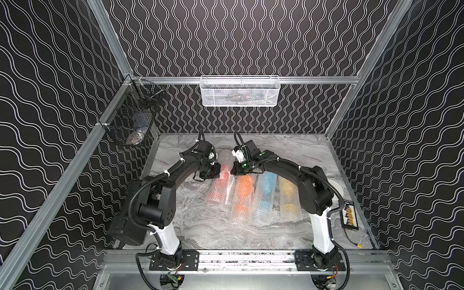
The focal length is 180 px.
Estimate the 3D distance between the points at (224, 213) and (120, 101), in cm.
71.4
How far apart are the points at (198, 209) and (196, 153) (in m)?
0.354
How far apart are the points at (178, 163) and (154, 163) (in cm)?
56.0
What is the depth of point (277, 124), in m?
1.211
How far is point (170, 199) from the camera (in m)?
0.496
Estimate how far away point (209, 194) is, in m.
0.874
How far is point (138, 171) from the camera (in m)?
1.052
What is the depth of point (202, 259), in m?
0.781
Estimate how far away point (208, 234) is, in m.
0.831
